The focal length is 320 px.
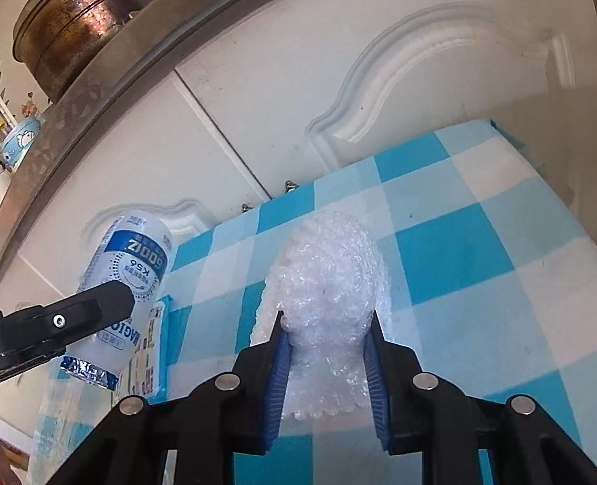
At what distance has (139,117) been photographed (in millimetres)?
261

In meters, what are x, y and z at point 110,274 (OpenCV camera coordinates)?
(-0.095, 0.016, 0.142)

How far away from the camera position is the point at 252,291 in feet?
0.74

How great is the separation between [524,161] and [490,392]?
0.501 feet

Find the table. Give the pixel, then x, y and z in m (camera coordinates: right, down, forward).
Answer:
[486, 312], at (0.086, 0.032, 0.128)

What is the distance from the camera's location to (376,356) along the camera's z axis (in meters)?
0.09

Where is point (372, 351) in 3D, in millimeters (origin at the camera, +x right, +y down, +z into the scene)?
(23, 35, 97)

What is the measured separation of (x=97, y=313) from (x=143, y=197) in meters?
0.23

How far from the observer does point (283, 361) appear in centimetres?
10.0

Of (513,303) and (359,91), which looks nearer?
(513,303)

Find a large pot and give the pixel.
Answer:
[77,17]

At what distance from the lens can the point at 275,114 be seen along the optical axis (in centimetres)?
26.4

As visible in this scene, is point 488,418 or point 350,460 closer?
point 488,418

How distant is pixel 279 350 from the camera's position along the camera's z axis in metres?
0.10

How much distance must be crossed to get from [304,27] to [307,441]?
0.27 m

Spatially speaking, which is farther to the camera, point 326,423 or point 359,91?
point 359,91

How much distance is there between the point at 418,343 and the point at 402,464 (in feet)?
0.19

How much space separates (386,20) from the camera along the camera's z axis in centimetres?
20.5

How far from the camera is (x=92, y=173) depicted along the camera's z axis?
298 mm
